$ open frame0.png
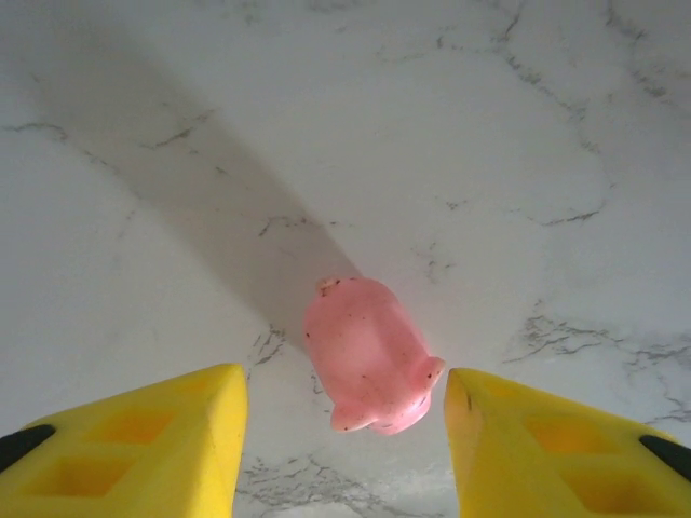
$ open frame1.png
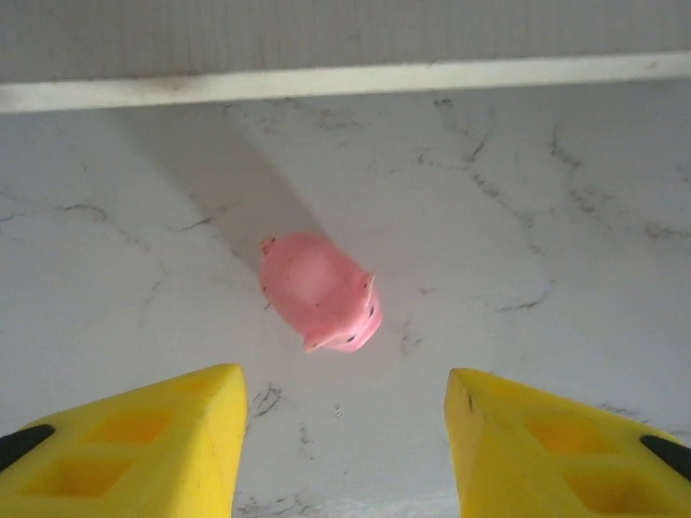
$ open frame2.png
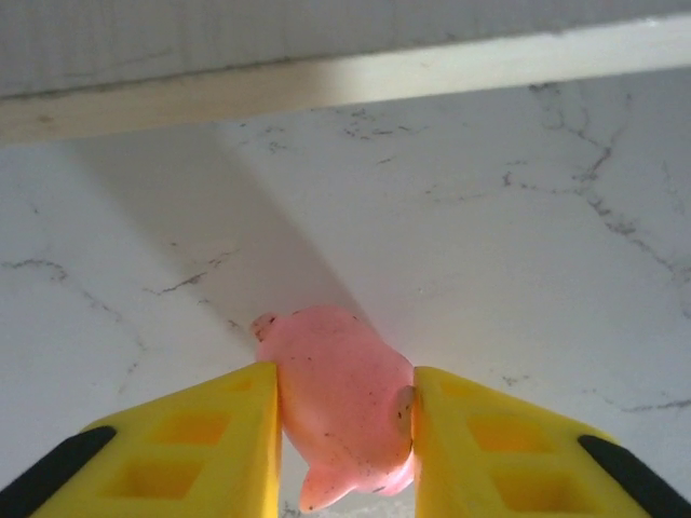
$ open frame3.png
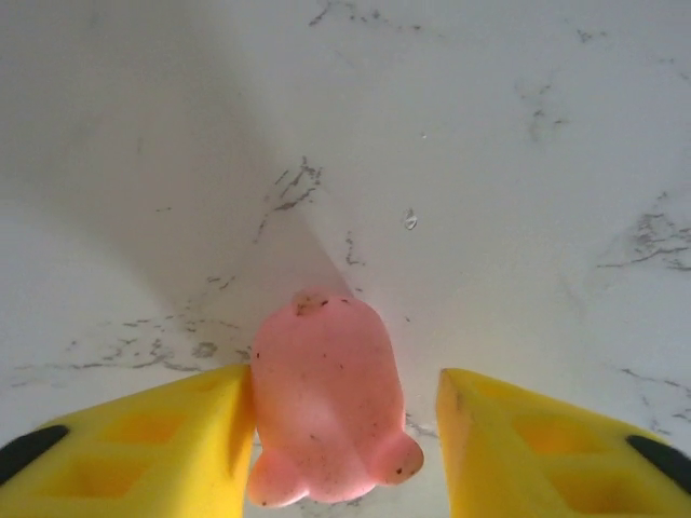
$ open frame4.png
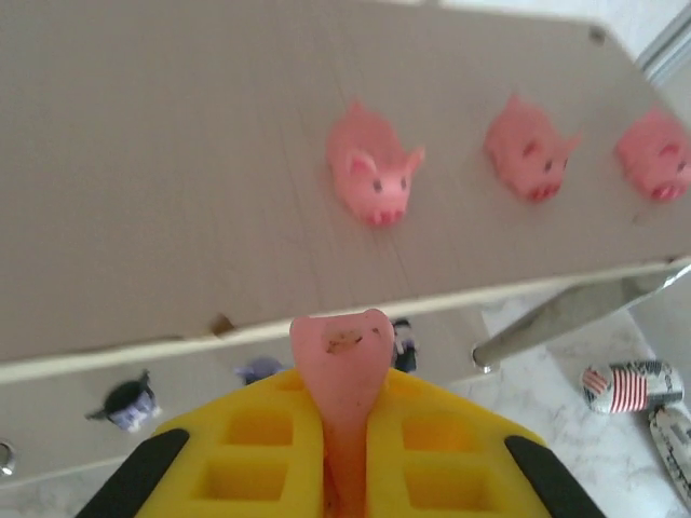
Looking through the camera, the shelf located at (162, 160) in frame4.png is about 16.5 cm away.
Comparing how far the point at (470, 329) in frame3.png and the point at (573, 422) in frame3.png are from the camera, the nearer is the point at (573, 422) in frame3.png.
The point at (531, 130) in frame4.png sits 19.1 cm from the camera.
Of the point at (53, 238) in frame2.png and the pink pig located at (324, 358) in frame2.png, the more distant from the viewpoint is the point at (53, 238) in frame2.png.
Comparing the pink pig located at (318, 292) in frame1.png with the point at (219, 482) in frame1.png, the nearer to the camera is the point at (219, 482) in frame1.png.
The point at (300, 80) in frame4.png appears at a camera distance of 20.7 cm.
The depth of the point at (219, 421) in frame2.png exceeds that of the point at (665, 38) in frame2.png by 2.5 cm.
